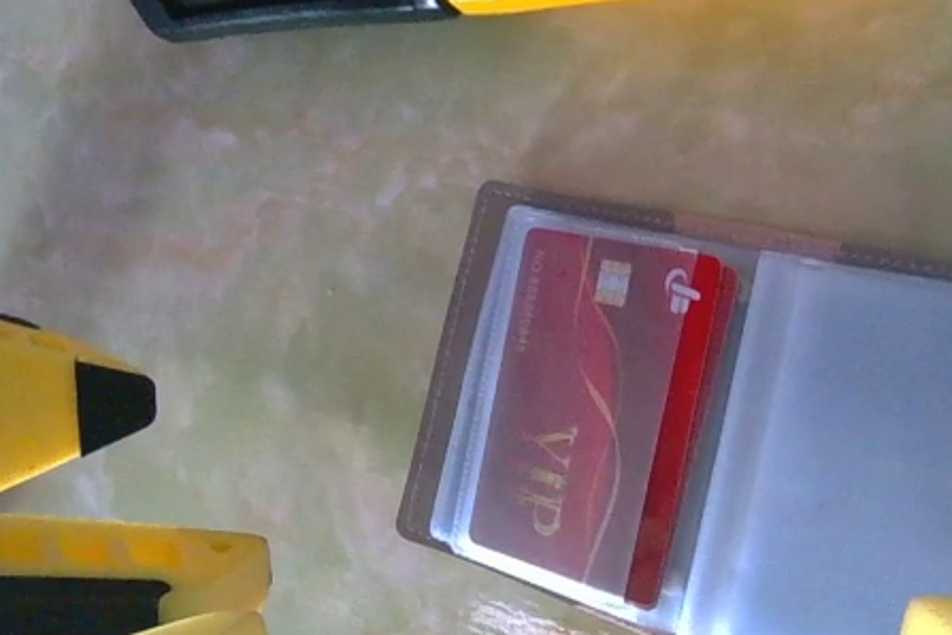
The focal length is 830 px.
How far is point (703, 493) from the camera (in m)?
0.196
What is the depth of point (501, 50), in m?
0.242
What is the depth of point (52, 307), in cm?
33.7
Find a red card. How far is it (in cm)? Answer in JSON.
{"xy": [603, 307], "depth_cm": 20.9}
